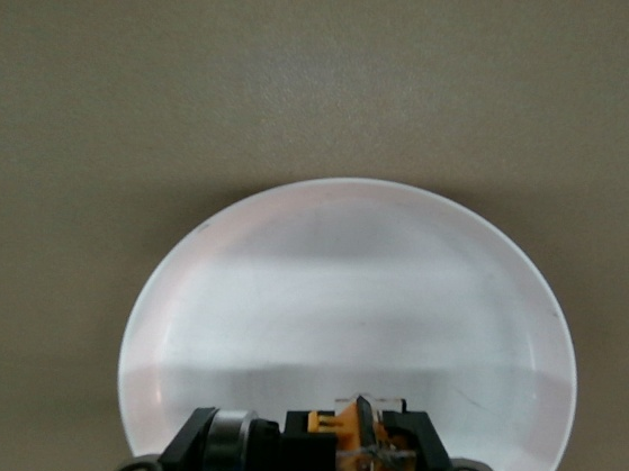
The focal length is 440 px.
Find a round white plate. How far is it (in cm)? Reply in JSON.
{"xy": [320, 291], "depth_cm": 18.3}
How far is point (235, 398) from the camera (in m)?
0.196
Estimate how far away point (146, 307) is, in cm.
16.8
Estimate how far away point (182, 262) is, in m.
0.166
